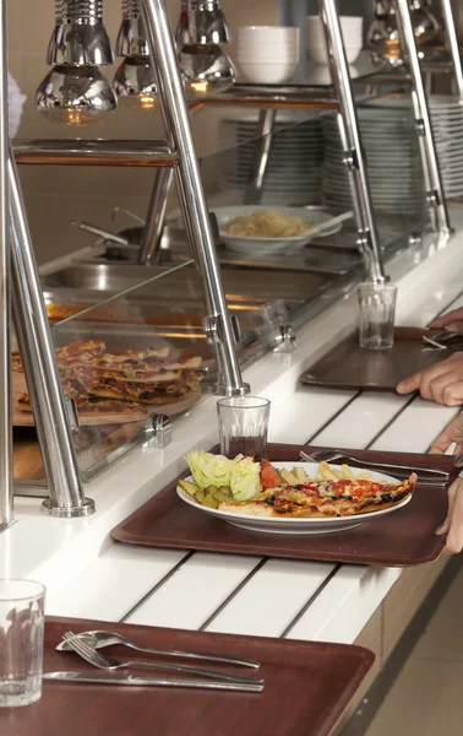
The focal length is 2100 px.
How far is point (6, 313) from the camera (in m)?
2.308
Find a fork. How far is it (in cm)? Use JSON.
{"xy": [164, 653], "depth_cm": 203.7}
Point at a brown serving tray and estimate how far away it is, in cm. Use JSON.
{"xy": [332, 547], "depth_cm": 232.5}
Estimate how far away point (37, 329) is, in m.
2.347
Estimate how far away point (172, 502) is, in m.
2.490
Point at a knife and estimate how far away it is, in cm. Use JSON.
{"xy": [151, 680], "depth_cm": 199.0}
